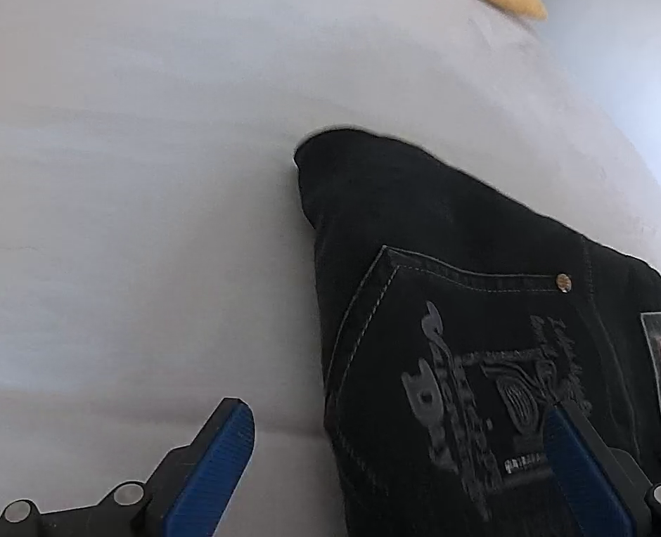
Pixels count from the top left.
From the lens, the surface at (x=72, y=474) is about 12 centimeters away.
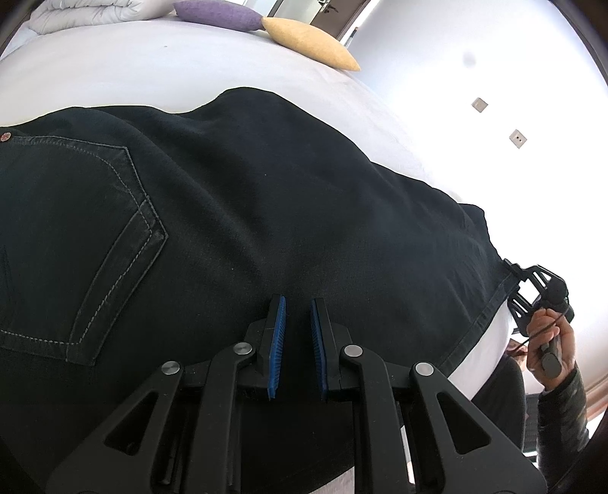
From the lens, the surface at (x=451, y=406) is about 5 centimeters away.
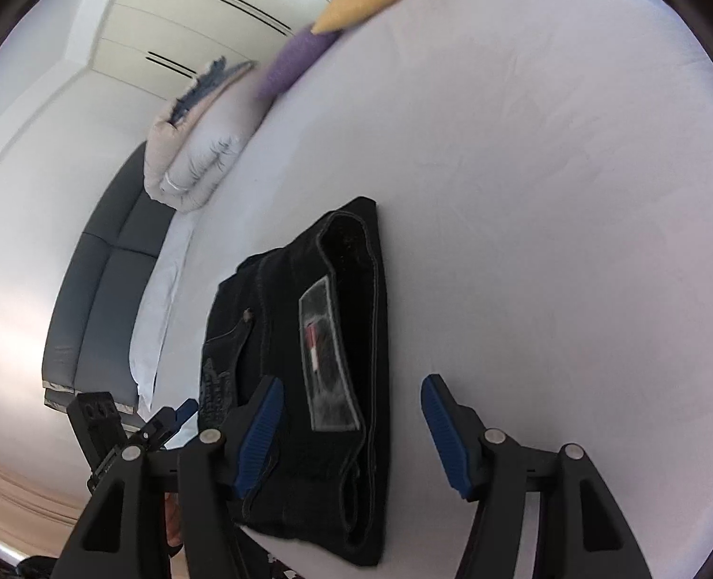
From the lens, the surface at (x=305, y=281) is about 17 centimeters away.
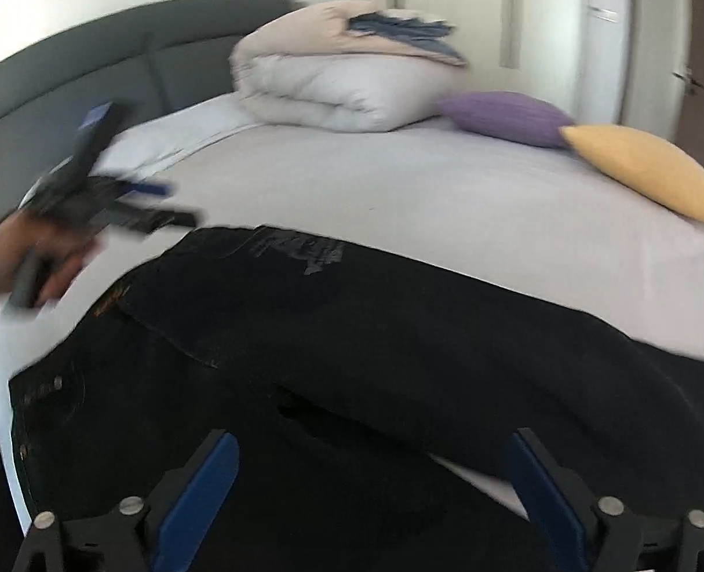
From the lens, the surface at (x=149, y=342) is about 30 centimeters away.
